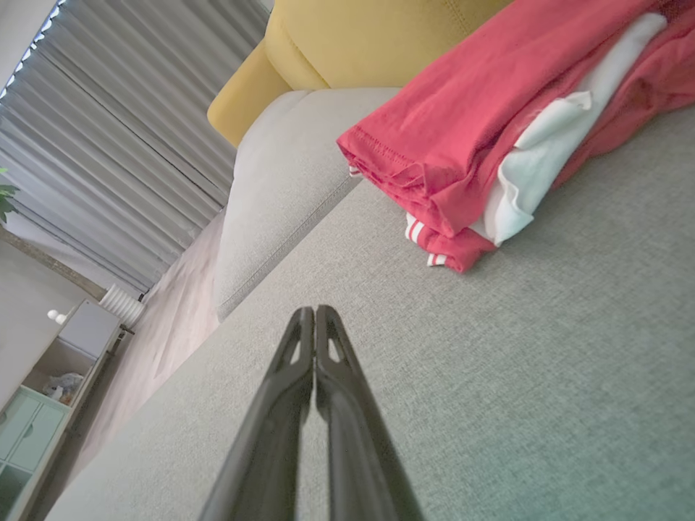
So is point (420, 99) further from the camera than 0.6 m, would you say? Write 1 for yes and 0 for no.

0

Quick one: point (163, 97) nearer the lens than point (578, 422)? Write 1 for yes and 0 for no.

0

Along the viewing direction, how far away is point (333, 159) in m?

0.620 m

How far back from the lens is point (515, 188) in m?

0.168 m

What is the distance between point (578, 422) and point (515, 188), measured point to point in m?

0.098 m

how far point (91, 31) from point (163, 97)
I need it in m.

0.718 m

